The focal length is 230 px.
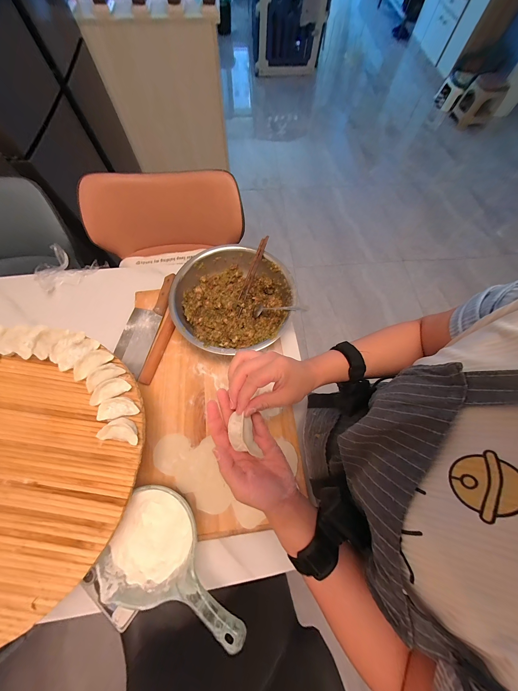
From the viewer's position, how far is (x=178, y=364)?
559 millimetres

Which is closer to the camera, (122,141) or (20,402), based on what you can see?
(20,402)

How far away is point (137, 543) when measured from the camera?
41.1 cm

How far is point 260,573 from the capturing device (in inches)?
17.59

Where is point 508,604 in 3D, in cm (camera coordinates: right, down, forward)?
(14.9, 15.5, 13.7)

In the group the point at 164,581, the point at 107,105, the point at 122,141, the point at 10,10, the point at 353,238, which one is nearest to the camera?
the point at 164,581

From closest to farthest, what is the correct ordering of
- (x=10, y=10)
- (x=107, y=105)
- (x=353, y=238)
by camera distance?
(x=10, y=10) < (x=107, y=105) < (x=353, y=238)

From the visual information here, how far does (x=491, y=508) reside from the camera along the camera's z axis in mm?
154

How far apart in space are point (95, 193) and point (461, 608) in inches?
36.32

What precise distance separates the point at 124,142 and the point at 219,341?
1.432m

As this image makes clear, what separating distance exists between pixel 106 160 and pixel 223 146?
75.7 centimetres

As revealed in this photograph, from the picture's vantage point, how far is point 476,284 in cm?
177.3

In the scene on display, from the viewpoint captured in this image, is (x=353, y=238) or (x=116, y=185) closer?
(x=116, y=185)

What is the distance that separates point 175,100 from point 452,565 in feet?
5.588

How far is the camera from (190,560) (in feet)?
1.209

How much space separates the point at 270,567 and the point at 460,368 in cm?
50.5

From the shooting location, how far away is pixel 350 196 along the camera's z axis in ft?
5.771

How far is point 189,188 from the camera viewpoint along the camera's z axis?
2.080ft

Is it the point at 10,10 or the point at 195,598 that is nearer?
the point at 195,598

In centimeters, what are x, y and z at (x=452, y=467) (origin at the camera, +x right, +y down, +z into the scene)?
(15.4, 9.7, 18.2)

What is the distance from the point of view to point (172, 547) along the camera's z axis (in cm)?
41.0

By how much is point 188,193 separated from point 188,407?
22.97 inches

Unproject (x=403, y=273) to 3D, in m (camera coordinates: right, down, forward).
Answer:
(1.031, -0.512, 1.637)
